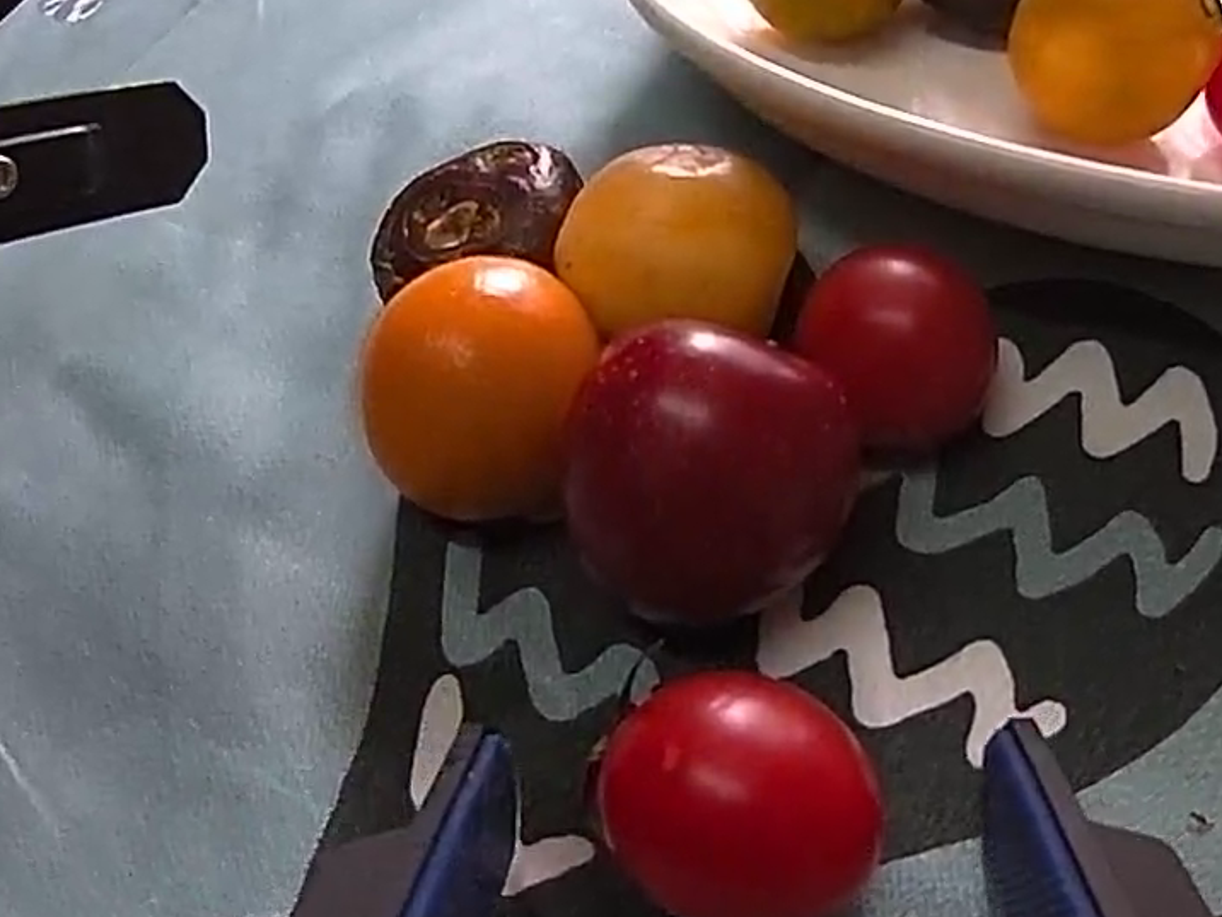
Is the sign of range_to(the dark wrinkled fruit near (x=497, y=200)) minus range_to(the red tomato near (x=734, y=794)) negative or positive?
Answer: positive
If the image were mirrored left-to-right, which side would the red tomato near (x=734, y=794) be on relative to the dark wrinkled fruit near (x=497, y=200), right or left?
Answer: left
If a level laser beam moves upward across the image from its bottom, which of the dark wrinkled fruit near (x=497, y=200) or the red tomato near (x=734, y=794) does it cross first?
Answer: the red tomato
